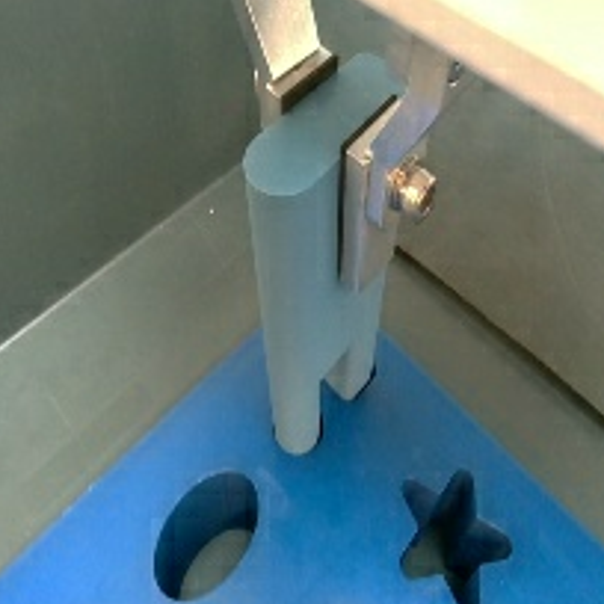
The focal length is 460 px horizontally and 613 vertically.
Question: Depth check: which is nearer the camera, the bar at (300,306) or the spot at pixel (525,566)? Reply in plain English.
Answer: The bar at (300,306) is closer to the camera.

Question: How much further away from here is the spot at pixel (569,291) than the spot at pixel (492,540)? Reply in plain English.
Answer: 8.8 cm.

Question: Depth check: which is nearer the camera, the spot at pixel (13,7) or the spot at pixel (220,507)? Reply in plain English.
Answer: The spot at pixel (220,507), by the look of it.

Question: How far from the camera would you say the spot at pixel (341,241) is? Reply in plain English.
Answer: It's about 13.7 cm away.

